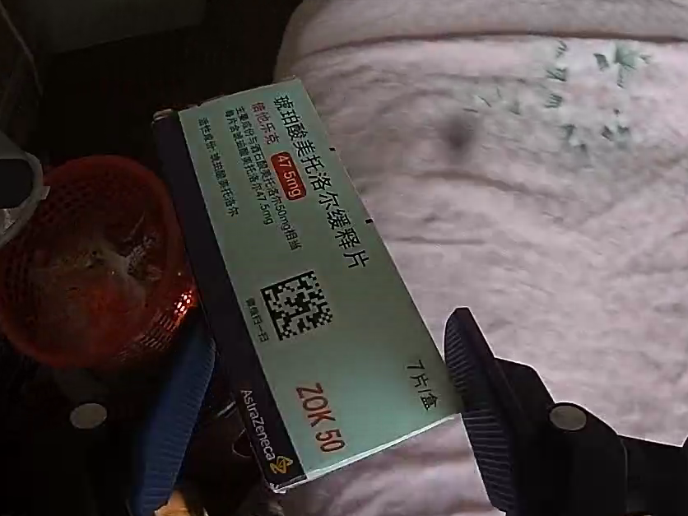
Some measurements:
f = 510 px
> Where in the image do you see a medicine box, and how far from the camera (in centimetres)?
[300, 273], 11.0 centimetres
